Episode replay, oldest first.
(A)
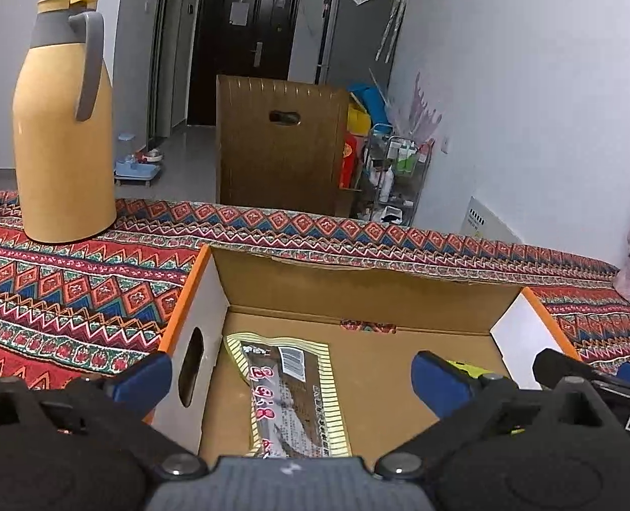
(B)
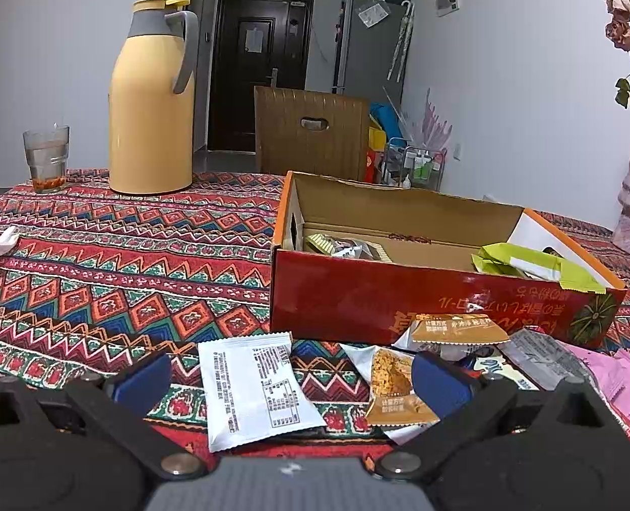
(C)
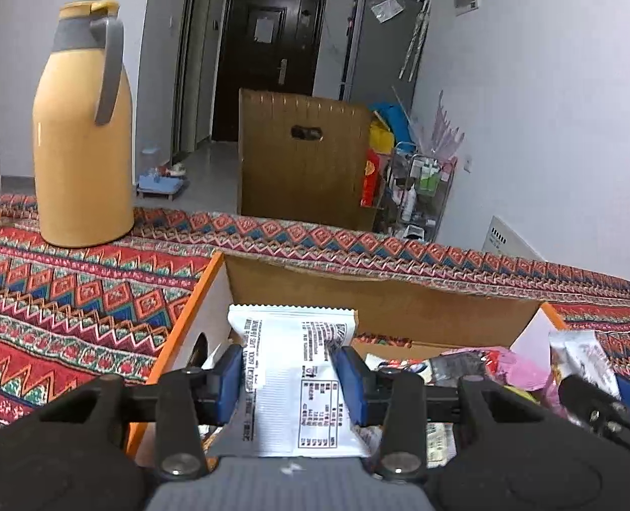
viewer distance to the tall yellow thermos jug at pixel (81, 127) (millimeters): 348
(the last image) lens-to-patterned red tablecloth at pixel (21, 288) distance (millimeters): 313
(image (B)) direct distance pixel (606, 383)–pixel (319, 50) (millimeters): 4809
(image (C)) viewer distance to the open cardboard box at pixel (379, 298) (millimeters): 335
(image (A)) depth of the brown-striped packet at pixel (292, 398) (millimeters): 260
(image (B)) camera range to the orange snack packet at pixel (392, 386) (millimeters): 198
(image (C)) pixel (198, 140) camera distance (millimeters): 3975
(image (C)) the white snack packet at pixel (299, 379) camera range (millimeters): 143
